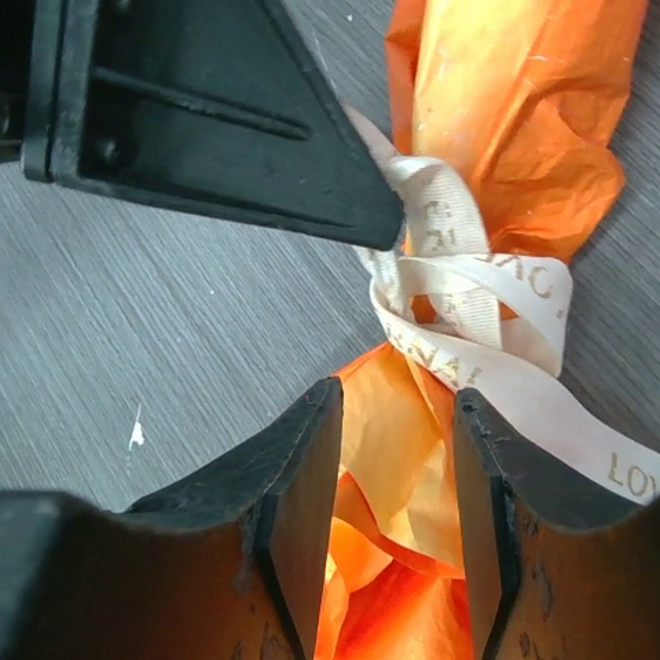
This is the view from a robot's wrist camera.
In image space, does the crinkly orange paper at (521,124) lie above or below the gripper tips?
above

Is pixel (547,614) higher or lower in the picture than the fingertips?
lower

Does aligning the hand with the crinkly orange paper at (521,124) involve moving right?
yes

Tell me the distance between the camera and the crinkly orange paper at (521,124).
17.7 cm

